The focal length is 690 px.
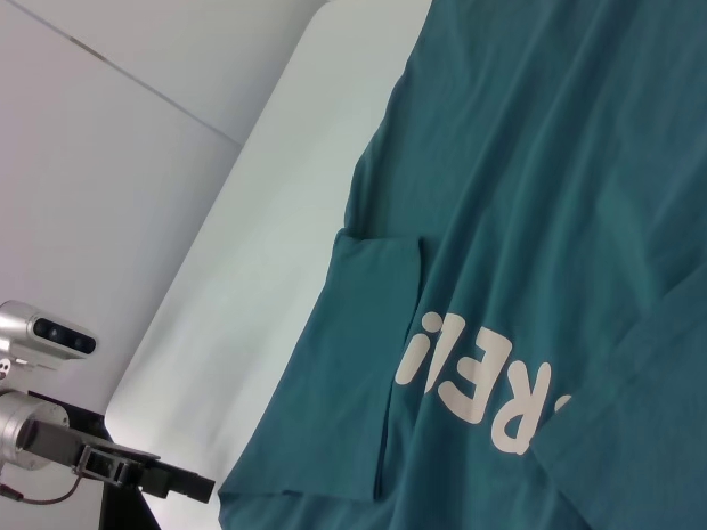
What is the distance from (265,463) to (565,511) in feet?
0.87

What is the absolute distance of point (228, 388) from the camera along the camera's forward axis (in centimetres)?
66.3

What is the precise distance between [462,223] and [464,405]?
0.409ft

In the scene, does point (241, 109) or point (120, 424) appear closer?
point (120, 424)

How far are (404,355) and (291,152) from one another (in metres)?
0.41

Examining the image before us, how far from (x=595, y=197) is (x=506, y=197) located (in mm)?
70

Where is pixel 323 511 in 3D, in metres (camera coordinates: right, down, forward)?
(-0.020, 0.160, 0.452)

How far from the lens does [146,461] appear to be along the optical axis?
0.52 m

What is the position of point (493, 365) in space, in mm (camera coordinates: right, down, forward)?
(79, 57, 390)

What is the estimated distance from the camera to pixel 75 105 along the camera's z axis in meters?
0.90

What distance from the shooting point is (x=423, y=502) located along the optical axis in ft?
1.23

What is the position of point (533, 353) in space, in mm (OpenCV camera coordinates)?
(96, 48, 371)

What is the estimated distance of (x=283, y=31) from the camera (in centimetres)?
100.5

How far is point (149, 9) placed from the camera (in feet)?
3.01

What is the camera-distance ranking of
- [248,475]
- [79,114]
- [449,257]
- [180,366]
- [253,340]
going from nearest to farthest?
1. [449,257]
2. [248,475]
3. [253,340]
4. [180,366]
5. [79,114]

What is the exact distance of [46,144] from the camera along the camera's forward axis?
89.8cm

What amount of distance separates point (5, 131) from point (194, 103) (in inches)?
9.51

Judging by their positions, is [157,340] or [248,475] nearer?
[248,475]

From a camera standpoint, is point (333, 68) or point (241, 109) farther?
point (241, 109)

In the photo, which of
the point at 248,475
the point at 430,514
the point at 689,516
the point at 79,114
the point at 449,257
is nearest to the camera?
the point at 689,516

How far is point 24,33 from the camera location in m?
0.86

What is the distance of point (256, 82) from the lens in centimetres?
100.6

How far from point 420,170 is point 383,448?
22.0 cm
